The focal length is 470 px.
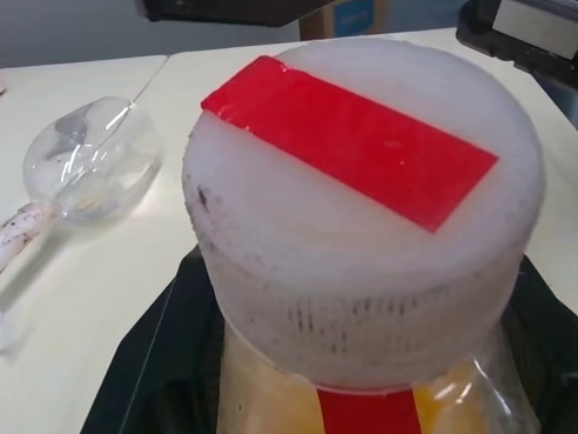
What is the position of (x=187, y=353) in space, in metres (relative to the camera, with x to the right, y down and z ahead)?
(-0.013, 0.018, 0.062)

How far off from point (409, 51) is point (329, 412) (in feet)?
0.169

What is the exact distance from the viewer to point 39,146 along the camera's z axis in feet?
0.986

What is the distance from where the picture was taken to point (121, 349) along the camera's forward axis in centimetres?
6.5

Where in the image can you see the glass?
(69,178)

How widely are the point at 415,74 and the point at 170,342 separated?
50 mm

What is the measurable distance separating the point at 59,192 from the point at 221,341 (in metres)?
0.257

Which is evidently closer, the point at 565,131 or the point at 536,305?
the point at 536,305

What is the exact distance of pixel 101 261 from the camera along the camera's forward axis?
0.953ft

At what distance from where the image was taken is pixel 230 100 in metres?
0.065

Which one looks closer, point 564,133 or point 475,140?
point 475,140

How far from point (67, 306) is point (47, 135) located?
117 mm

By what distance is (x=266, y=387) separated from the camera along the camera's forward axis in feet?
0.207

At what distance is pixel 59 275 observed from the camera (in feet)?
0.933

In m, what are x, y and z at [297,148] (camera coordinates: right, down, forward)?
(0.001, -0.008, 0.057)

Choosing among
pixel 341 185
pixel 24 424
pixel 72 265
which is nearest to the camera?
pixel 341 185

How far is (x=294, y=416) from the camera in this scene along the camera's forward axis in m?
0.061

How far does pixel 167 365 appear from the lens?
0.200 feet
